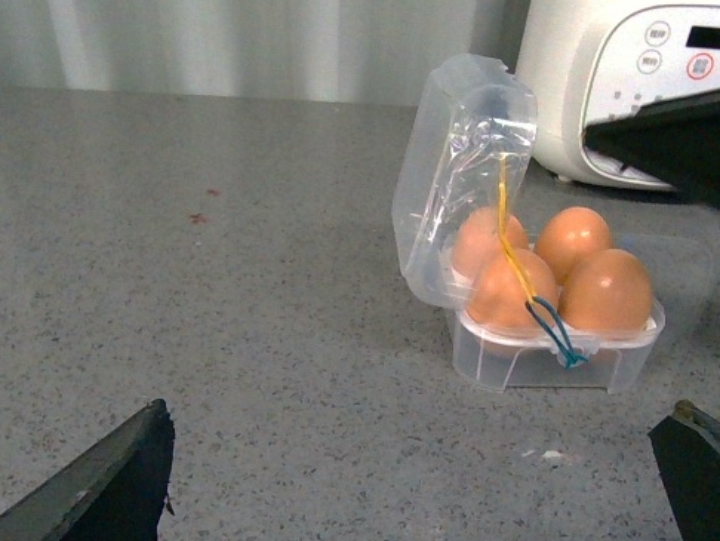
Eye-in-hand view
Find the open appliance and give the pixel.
Not in view.
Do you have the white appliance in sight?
Yes.
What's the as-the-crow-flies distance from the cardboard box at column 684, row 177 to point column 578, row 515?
No cardboard box visible.
